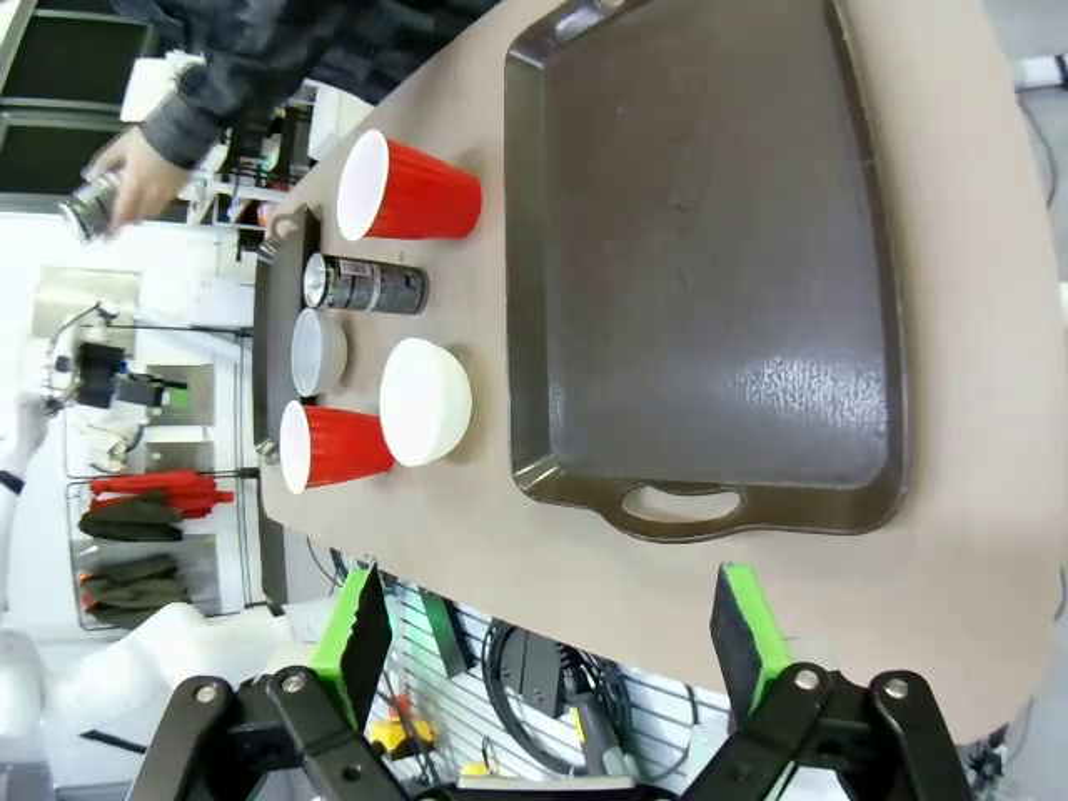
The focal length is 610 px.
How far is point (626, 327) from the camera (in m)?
0.395
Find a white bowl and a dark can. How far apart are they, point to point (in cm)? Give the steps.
White bowl: at (424, 399), depth ≈ 52.3 cm
Dark can: at (357, 284), depth ≈ 54.6 cm
Gap across the image ≈ 13.1 cm
Depth gap = 54.6 - 52.3 = 2.3 cm
Distance = √(gap across the image² + depth gap²) = √(13.1² + 2.3²) = 13.3 cm
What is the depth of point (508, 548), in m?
0.500
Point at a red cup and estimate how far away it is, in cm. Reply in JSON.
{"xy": [397, 192], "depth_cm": 45.9}
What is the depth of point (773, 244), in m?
0.313
